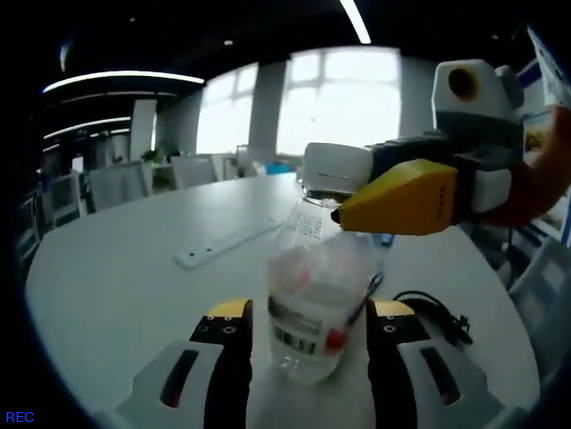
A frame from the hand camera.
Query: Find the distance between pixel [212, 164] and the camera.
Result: Around 145 centimetres
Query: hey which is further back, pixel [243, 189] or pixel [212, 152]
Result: Pixel [212, 152]
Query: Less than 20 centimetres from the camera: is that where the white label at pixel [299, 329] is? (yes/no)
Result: Yes
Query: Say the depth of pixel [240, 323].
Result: Around 8 centimetres
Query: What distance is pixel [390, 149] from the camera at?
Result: Around 11 centimetres
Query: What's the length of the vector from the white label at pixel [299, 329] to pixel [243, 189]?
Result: Around 78 centimetres
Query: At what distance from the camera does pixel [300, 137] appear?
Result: Around 256 centimetres
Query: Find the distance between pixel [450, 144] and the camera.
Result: Around 10 centimetres
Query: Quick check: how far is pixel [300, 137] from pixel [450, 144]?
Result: Around 272 centimetres
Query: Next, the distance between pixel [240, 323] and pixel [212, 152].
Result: Around 411 centimetres
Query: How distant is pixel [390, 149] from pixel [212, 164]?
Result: Around 165 centimetres
